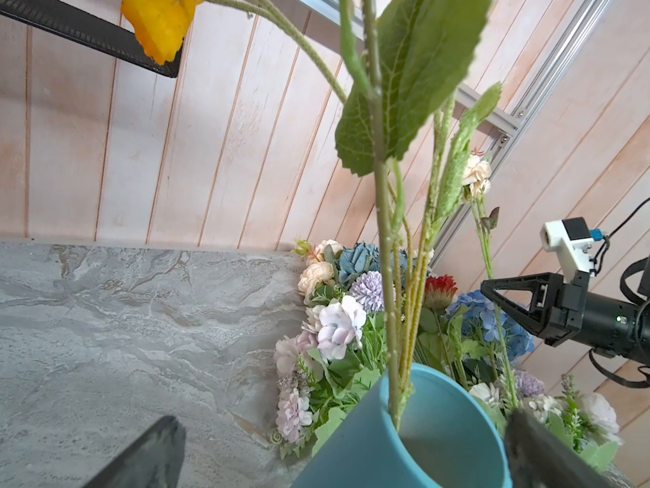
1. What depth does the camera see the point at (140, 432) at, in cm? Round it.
30 centimetres.
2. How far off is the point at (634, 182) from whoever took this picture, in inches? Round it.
24 inches.
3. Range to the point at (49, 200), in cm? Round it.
44 centimetres.
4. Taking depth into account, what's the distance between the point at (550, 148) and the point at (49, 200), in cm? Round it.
92 centimetres.
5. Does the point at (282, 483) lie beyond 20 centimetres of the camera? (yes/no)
Yes.
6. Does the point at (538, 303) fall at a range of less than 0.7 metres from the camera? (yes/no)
Yes.
